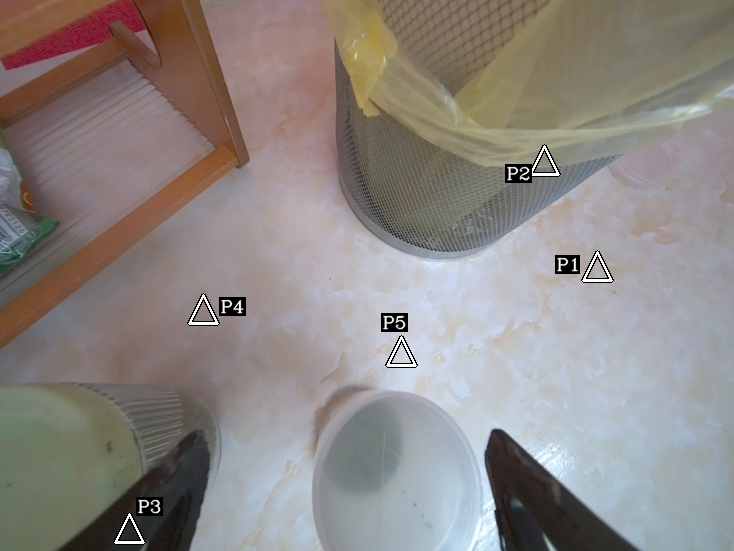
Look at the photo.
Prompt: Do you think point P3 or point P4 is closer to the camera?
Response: Closer: point P3

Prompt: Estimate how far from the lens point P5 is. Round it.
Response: Depth: 25 centimeters.

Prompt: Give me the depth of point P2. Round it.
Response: 12 centimeters or so.

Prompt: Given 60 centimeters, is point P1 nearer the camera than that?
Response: yes

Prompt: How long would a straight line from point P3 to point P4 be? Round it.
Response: The distance is about 20 centimeters.

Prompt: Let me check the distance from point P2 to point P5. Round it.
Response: Just about 17 centimeters.

